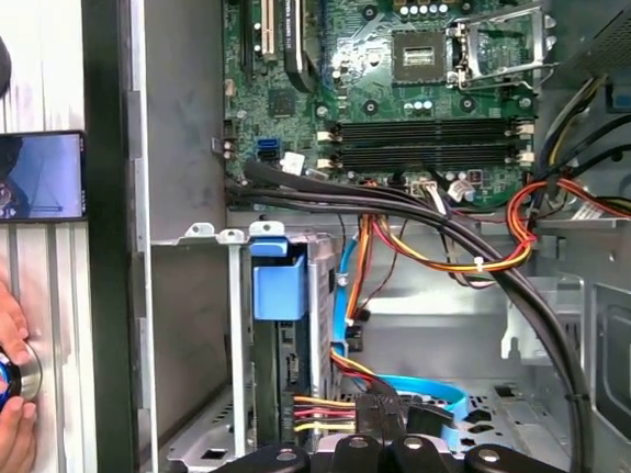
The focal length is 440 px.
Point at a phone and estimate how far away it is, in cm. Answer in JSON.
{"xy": [42, 165], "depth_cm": 38.0}
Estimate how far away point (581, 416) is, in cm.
21.6
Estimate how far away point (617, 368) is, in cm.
21.6
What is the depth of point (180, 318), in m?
0.28
